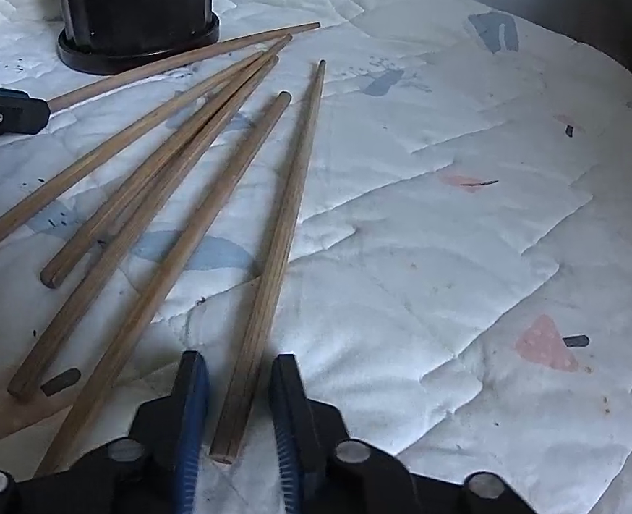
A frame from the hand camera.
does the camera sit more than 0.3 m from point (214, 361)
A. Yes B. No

B. No

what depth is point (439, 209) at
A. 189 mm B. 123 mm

A. 189 mm

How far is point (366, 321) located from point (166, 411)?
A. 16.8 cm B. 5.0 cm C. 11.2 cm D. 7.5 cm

D. 7.5 cm

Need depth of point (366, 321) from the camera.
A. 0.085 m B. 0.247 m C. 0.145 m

C. 0.145 m

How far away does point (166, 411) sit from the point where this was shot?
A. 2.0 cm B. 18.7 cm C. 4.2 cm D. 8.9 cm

D. 8.9 cm

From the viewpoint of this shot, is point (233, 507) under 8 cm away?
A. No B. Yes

A. No

